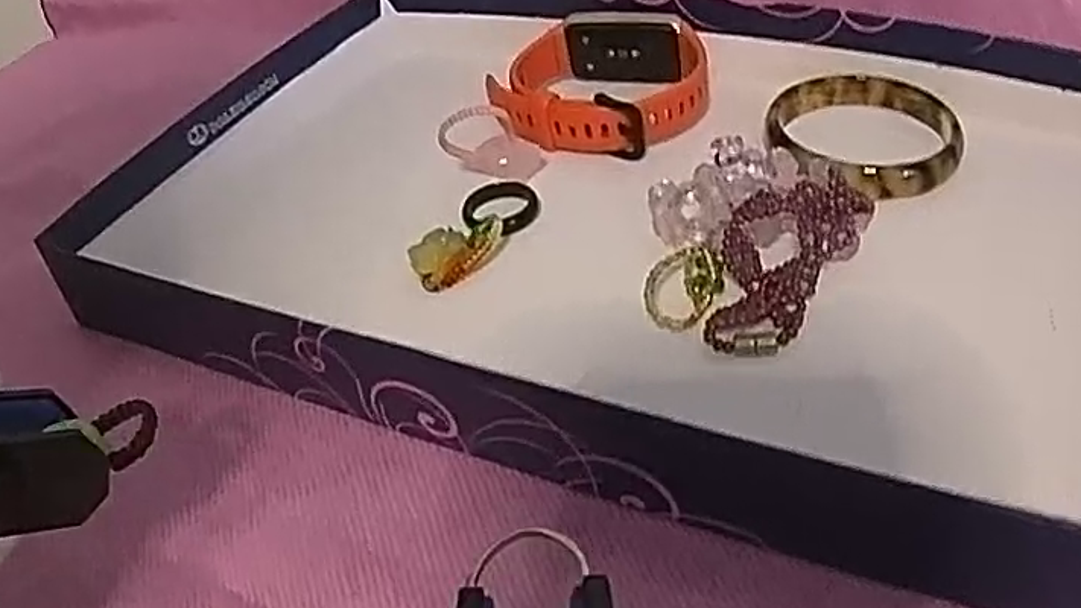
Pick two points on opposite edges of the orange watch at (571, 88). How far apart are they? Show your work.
Real span ≈ 7.2 cm
Edges: (485, 88), (709, 88)
Apparent span = 709 − 485 = 224 px
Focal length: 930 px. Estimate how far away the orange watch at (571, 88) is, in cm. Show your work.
Depth = focal length × real span ÷ apparent span = 930 × 7.2 ÷ 224 = 29.9 cm
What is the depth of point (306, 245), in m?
0.274
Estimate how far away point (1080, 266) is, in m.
0.216
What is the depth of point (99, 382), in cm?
24.8
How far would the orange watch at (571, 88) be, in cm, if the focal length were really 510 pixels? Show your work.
Depth = focal length × real span ÷ apparent span = 510 × 7.2 ÷ 224 = 16.4 cm
